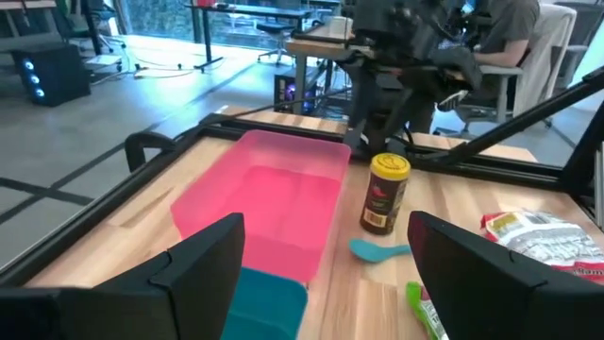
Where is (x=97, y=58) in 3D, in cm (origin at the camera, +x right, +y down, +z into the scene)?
(-245.3, -136.7, 359.9)

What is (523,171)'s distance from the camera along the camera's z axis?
58.8 centimetres

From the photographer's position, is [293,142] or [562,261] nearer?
[562,261]

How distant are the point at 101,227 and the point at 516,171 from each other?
0.711m

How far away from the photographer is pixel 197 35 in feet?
14.381

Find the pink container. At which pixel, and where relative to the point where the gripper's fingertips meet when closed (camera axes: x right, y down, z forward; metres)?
(273, 195), offset (-0.061, 0.017, 0.394)

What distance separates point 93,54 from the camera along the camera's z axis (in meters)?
3.678

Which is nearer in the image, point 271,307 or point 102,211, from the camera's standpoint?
point 271,307

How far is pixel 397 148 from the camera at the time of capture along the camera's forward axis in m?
0.613

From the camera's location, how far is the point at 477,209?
0.500m

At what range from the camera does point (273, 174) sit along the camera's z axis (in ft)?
1.814

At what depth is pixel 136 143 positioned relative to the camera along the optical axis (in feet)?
1.848

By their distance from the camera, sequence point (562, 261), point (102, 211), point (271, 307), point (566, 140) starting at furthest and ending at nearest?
point (566, 140) → point (102, 211) → point (562, 261) → point (271, 307)

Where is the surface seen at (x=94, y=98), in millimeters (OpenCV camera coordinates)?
(-2104, -748, 3048)

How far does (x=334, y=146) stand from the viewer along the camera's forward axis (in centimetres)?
53.3

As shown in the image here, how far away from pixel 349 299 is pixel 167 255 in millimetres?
310

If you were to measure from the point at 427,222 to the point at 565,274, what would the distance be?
0.036 meters

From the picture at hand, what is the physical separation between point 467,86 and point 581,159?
37.8cm
